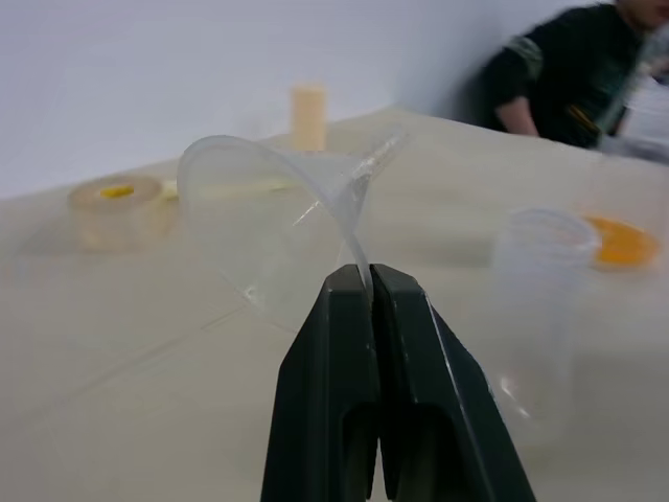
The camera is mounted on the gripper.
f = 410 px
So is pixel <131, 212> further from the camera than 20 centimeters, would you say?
yep

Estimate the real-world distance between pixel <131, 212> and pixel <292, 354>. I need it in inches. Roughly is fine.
16 inches

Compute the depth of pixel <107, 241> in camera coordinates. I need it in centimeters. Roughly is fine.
40 centimeters

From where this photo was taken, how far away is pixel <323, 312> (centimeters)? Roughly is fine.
7 centimeters

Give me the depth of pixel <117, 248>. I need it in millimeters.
391 millimeters

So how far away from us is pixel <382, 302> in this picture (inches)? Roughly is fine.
3 inches

